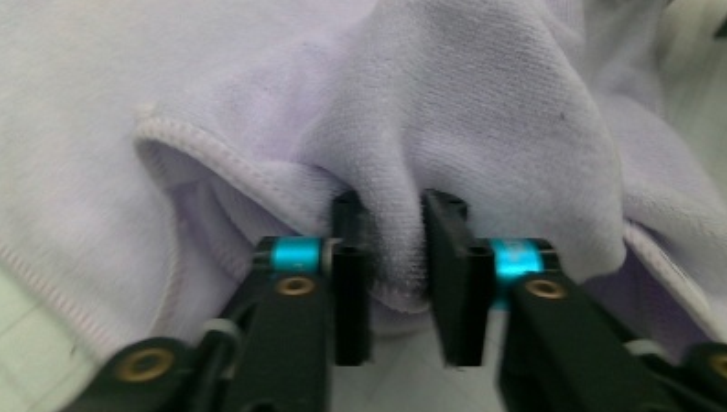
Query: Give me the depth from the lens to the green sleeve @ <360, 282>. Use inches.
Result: not found
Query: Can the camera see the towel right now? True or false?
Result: true
